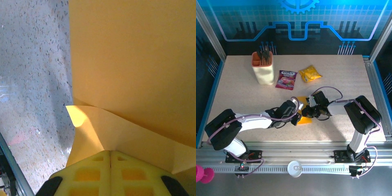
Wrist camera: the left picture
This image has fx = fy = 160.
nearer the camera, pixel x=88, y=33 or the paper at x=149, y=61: the paper at x=149, y=61
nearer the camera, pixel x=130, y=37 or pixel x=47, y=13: pixel x=130, y=37
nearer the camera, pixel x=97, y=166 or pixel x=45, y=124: pixel x=97, y=166
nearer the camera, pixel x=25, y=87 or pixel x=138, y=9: pixel x=138, y=9
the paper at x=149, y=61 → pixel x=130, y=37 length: 0.015 m
